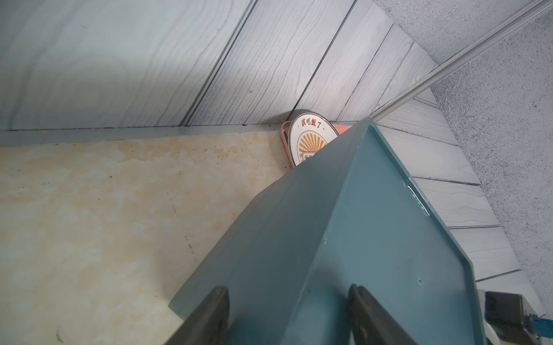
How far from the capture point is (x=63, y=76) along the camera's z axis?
0.181 metres

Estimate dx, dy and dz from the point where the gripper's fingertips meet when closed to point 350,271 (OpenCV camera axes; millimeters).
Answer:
(35, -7, 4)

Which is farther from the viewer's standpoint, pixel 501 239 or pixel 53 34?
pixel 501 239

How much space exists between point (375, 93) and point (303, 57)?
35.8 cm

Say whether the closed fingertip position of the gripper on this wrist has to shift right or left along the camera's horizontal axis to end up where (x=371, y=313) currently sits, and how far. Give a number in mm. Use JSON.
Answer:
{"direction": "right", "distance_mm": 33}

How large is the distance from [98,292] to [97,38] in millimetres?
224

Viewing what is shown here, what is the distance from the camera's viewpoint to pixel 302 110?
0.452m

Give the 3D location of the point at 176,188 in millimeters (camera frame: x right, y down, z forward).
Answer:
(-145, 10, 267)

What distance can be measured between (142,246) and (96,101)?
161mm

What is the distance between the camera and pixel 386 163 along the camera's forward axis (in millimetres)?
177

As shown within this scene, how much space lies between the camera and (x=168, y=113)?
0.903 feet

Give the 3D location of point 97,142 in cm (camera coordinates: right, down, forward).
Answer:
(-22.2, -4.3, 23.2)

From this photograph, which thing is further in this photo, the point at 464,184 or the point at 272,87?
the point at 464,184

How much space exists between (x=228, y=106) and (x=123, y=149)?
0.159m

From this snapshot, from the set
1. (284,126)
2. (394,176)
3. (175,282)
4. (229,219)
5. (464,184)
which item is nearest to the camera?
(394,176)

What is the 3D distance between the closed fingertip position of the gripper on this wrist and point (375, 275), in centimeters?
5.9

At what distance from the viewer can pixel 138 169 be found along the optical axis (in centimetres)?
24.7

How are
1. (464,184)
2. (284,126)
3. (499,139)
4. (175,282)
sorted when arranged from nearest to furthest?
1. (175,282)
2. (284,126)
3. (499,139)
4. (464,184)

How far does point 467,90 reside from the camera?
577 mm

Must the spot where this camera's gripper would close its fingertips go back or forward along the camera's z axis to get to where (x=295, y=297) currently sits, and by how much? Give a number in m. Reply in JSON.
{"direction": "back", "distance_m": 0.019}

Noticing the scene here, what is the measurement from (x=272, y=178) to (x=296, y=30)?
0.724ft

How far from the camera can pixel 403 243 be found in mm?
151

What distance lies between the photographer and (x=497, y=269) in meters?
0.600

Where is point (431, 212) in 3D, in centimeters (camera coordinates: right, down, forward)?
(15.3, 3.0, 19.8)

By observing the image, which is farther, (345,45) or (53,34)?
(345,45)

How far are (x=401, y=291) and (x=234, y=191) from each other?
9.90 inches

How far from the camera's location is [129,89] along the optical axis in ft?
0.723
